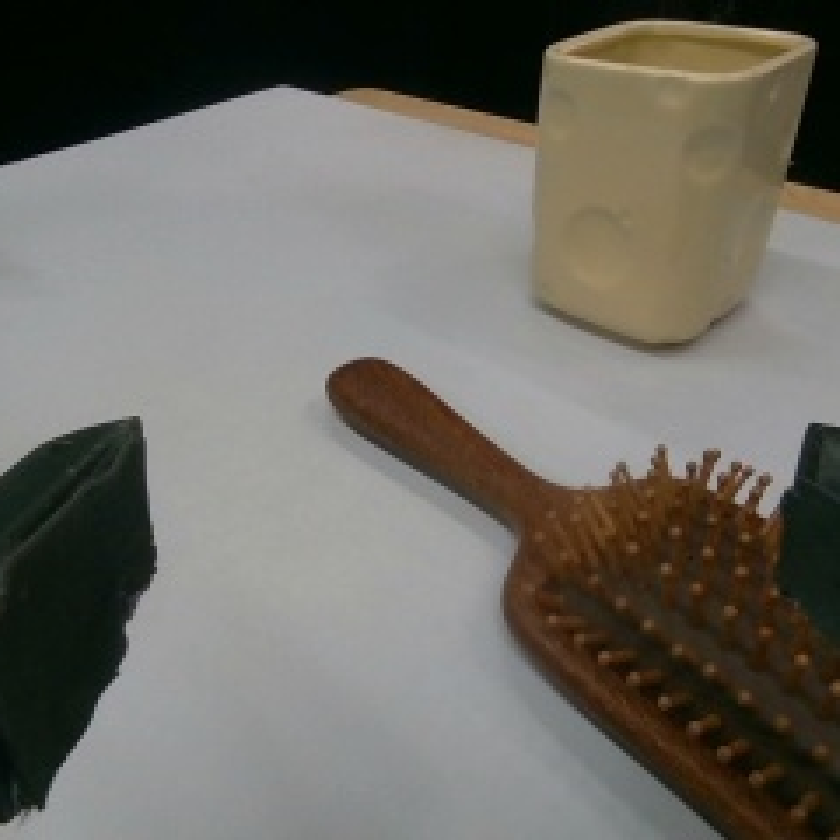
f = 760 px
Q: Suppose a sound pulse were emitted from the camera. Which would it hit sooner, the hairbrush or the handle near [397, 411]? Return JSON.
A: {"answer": "the hairbrush"}
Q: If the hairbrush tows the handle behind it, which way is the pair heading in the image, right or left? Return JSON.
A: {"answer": "right"}
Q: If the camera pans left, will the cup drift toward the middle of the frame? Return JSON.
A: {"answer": "no"}
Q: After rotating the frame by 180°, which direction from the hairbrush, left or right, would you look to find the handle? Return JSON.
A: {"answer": "right"}
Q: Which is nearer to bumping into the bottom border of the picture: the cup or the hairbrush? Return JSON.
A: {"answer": "the hairbrush"}
